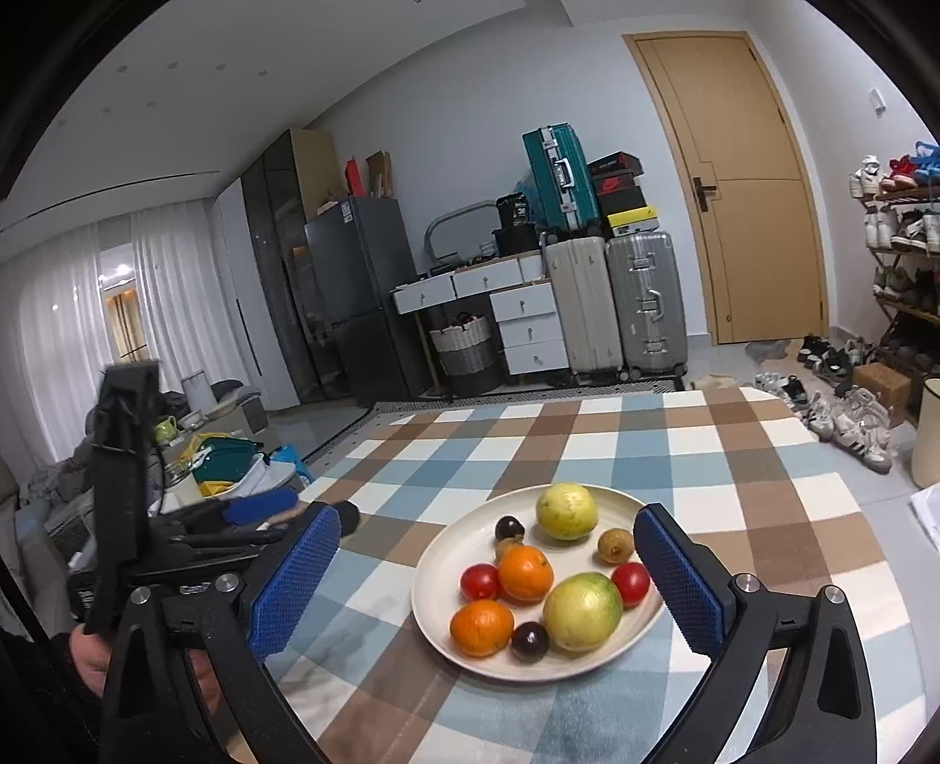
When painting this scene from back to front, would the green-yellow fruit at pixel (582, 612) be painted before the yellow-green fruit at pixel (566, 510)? no
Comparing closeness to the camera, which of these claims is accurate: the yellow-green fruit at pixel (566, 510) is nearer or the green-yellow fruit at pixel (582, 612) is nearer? the green-yellow fruit is nearer
